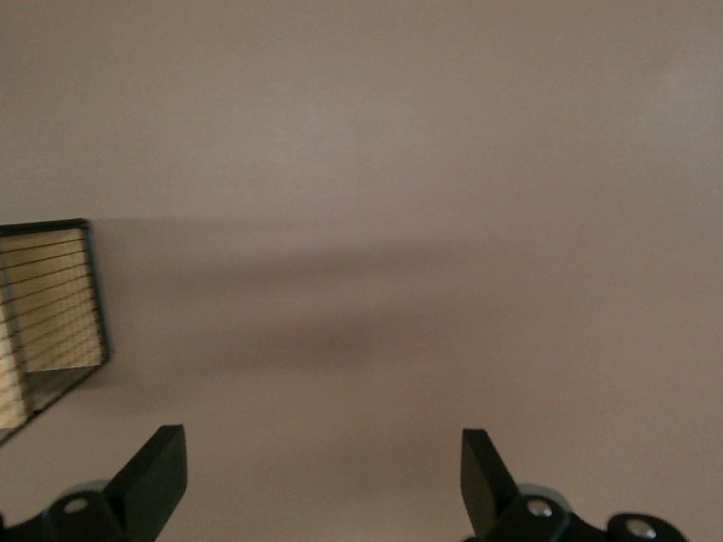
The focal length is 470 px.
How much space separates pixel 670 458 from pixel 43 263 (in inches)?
30.70

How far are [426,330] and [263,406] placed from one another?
0.211m

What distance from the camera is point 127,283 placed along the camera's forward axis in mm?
514

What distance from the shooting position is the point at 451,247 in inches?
21.31

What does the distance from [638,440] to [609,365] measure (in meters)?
0.116

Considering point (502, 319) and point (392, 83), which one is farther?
point (502, 319)

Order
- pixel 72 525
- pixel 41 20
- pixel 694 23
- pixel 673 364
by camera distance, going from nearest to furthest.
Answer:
1. pixel 72 525
2. pixel 41 20
3. pixel 694 23
4. pixel 673 364

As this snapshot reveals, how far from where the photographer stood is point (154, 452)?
130 millimetres

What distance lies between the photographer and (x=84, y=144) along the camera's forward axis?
1.596ft

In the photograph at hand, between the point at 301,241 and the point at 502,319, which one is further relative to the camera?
the point at 502,319

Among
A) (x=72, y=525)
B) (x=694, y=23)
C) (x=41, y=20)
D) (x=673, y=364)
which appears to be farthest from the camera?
(x=673, y=364)

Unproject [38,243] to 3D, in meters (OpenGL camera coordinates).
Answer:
(-0.312, 0.027, -0.448)

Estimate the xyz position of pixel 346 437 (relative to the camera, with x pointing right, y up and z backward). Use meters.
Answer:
(-0.018, -0.201, -0.567)

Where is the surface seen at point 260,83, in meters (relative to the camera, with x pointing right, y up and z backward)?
(-0.107, 0.199, -0.493)

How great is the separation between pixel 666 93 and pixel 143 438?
72.4cm

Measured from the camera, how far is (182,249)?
0.513 metres

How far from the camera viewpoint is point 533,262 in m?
0.553

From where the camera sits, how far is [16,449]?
0.532 m

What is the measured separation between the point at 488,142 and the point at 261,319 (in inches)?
12.78

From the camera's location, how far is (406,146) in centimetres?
51.8

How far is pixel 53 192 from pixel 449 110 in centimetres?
43.3

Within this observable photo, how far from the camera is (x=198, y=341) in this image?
0.532m
